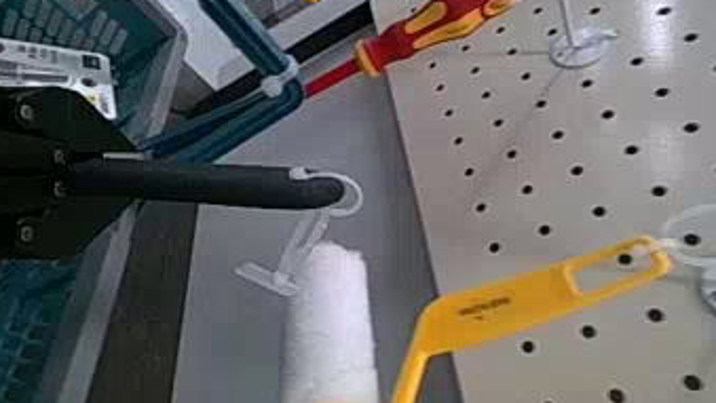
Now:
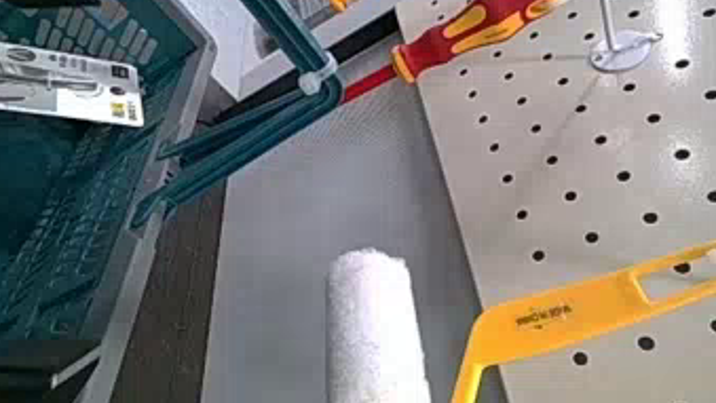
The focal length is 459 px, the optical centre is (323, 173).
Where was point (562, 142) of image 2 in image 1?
[522, 136]
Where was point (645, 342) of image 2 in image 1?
[587, 331]
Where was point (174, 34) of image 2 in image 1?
[144, 24]
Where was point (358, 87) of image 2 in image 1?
[321, 82]
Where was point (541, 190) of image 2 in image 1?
[500, 184]
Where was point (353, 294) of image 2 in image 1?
[309, 286]
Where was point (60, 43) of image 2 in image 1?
[28, 33]
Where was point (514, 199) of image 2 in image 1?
[474, 192]
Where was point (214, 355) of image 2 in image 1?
[187, 344]
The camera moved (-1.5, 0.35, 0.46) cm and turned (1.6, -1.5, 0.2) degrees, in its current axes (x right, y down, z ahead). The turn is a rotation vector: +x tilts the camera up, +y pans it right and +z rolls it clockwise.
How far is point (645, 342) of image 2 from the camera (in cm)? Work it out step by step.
Match in image 1: (587, 331)
Lens distortion: small
With the camera's turn undone = (587, 331) rotated by (-1.6, 1.5, -0.2) degrees = (607, 347)
Disparity in x = 607 - 645 = -38 px
Pixels from centre = 607 - 323 = 284 px
Depth = (focal length * move right - pixels from centre * move ahead) / disparity = (459 * (-1.5) - 284 * 0.46) / (-38) = (-688.5 - 130.64) / (-38) = -819.14 / (-38) = 21.6 cm
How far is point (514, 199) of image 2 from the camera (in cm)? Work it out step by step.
Match in image 1: (474, 192)
Lens distortion: small
With the camera's turn undone = (474, 192) rotated by (-1.6, 1.5, -0.2) degrees = (488, 205)
Disparity in x = 488 - 514 = -26 px
Pixels from centre = 488 - 323 = 165 px
Depth = (focal length * move right - pixels from centre * move ahead) / disparity = (459 * (-1.5) - 165 * 0.46) / (-26) = (-688.5 - 75.9) / (-26) = -764.4 / (-26) = 29.4 cm
